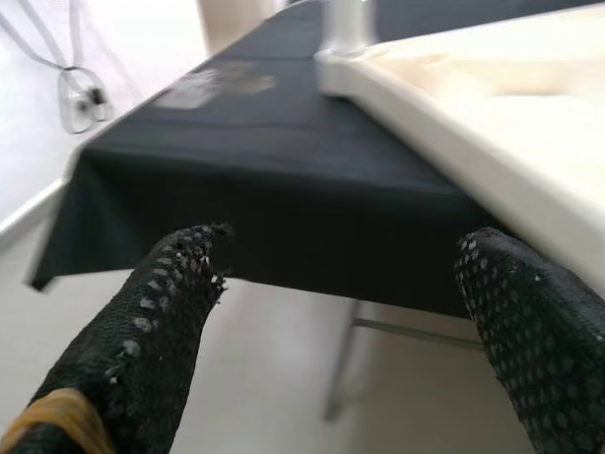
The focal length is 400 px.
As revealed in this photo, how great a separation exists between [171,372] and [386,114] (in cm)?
30.6

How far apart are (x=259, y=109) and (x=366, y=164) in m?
0.148

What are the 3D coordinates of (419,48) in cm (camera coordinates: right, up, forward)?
(11.0, 16.8, 37.1)

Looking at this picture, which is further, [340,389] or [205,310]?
[340,389]

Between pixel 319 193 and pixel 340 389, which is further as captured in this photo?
pixel 340 389

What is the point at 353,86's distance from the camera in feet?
1.214

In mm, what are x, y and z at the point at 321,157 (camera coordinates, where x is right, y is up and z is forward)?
(15, 54, 308)

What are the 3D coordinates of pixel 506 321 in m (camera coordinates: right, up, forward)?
(0.040, -0.018, 0.078)

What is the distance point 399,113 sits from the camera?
315 mm

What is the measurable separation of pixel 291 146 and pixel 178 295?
26.4 centimetres

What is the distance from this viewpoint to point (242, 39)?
2.065 feet

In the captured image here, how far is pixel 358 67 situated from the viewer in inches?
13.94

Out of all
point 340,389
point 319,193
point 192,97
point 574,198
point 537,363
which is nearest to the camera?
point 537,363

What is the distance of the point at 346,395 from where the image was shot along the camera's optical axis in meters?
0.830

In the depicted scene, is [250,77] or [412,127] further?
[250,77]

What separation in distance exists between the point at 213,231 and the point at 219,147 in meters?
0.254

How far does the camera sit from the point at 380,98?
1.104ft

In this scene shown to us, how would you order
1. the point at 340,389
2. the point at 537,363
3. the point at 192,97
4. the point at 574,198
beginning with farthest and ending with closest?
the point at 340,389
the point at 192,97
the point at 574,198
the point at 537,363

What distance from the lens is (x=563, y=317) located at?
0.064m

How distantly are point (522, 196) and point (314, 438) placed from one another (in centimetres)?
72.3

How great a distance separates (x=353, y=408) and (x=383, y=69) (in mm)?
689

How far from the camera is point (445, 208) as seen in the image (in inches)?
10.41

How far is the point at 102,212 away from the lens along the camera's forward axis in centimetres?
35.8
